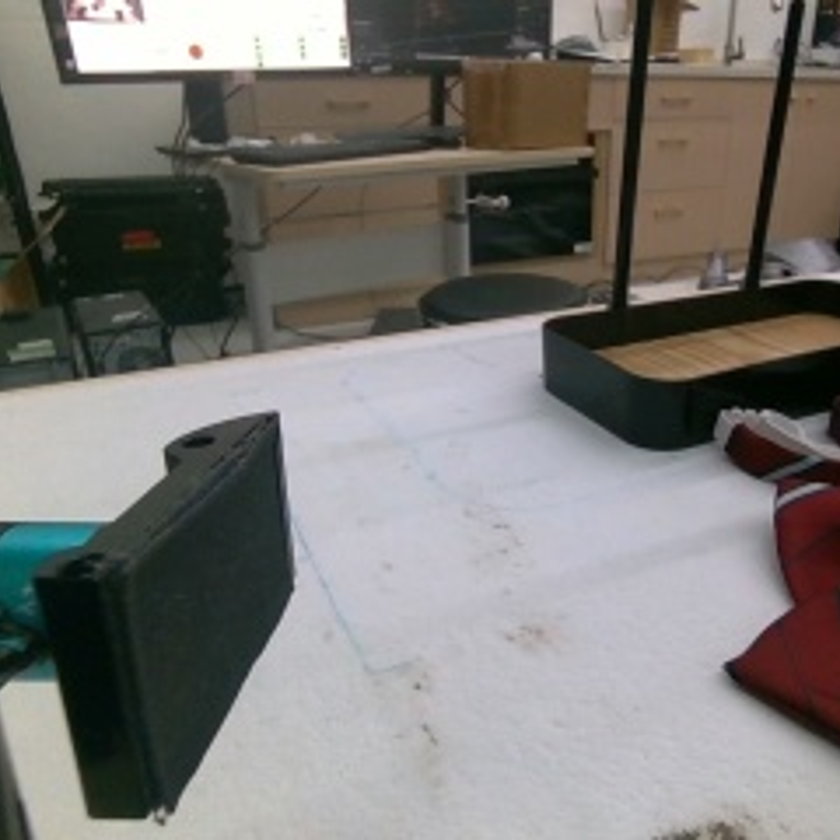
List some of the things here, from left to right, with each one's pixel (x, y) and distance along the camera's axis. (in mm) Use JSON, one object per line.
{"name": "black plastic crate", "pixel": [162, 239], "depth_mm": 2492}
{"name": "white desk", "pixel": [257, 257], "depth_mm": 1702}
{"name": "wooden drawer cabinet", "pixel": [313, 103], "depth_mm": 2288}
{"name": "black round stool", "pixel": [491, 295], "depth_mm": 1378}
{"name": "cardboard box", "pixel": [509, 103], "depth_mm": 1560}

